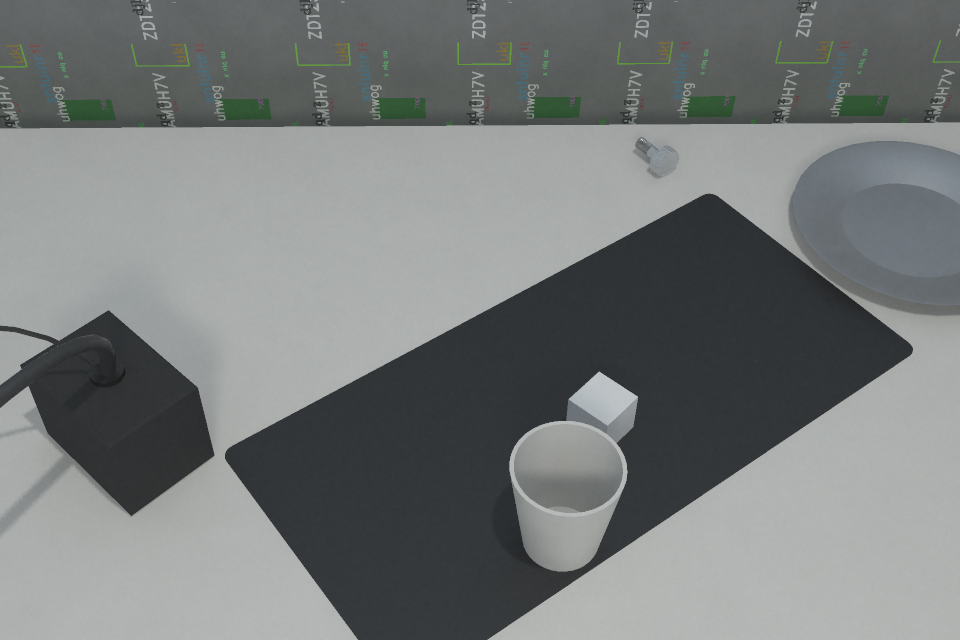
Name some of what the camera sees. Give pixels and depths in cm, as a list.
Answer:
- cup (565, 484): 91.1 cm

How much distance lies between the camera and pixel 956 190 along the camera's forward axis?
3.859 feet

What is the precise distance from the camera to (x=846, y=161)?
1.194 metres

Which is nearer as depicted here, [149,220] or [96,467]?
[96,467]

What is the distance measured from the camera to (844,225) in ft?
3.759

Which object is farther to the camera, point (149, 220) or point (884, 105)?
point (884, 105)

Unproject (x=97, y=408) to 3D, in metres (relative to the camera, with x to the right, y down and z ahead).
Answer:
(-0.276, 0.064, 0.882)

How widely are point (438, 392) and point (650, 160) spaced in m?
0.345

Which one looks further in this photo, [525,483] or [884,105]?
[884,105]

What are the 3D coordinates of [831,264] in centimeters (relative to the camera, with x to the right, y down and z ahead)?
(31.4, -5.0, 108.9)

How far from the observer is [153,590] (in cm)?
88.0

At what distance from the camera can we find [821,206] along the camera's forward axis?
1.153 m

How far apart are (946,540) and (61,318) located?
747mm

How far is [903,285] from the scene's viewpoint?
1.081 meters

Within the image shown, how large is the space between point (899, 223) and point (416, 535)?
1.841 feet

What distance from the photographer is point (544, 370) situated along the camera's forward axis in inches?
40.34

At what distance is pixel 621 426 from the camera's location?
96.1 cm

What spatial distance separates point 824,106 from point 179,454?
82.1cm
